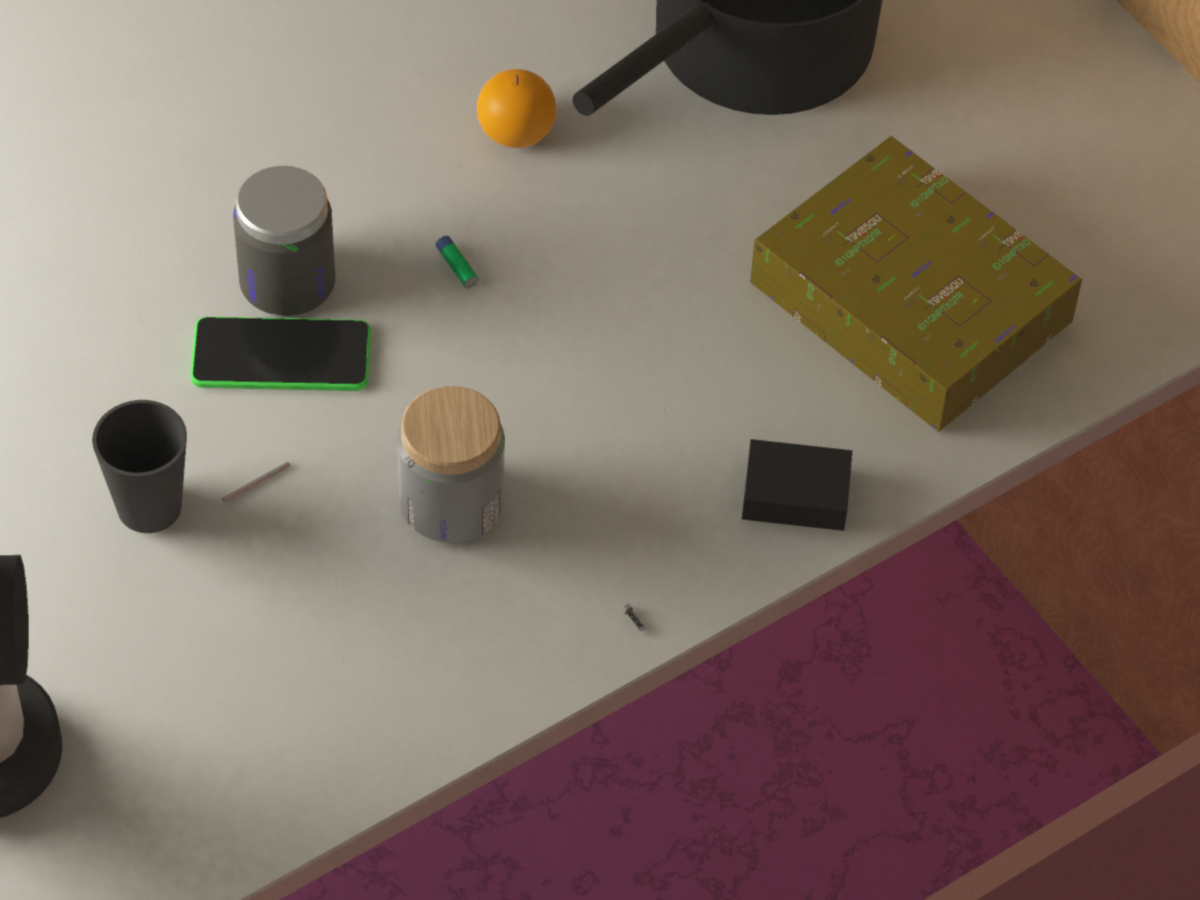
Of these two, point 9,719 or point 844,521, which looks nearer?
point 9,719

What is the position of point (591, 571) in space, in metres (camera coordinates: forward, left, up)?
(2.609, 0.007, -0.095)

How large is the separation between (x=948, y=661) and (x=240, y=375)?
1.183 meters

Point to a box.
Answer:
(797, 485)

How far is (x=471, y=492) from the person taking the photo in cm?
256.4

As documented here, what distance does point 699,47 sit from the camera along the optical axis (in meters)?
2.853

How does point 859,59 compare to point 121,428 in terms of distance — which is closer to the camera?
point 121,428

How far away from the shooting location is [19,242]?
2.785 m

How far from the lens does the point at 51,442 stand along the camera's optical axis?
8.749ft

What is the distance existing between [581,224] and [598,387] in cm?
17.2

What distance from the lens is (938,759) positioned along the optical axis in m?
3.559

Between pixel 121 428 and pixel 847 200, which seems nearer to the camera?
pixel 121 428

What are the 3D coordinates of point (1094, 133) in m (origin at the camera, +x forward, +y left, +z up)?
(2.890, -0.428, 0.274)

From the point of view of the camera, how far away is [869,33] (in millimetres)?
2877

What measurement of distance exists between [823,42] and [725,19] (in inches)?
3.47

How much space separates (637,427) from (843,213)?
0.254 meters

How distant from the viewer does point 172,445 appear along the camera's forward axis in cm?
259.9

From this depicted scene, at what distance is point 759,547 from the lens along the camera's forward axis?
262.7 centimetres
